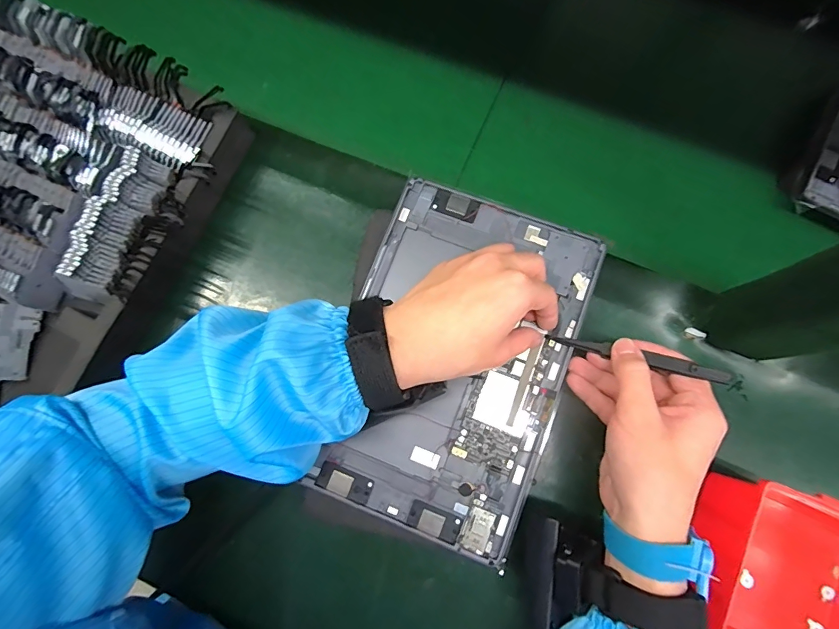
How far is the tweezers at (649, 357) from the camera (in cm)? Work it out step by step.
Opposite edges: (545, 337), (735, 379)
True size parallel to the image plane ≈ 13.6 cm
Apparent size = √((735 − 545)² + (379 − 337)²) = 195 px
Focal length ≈ 420 px
Distance from the camera = focal length × true size ÷ apparent size = 420 × 13.6 ÷ 195 = 29.3 cm
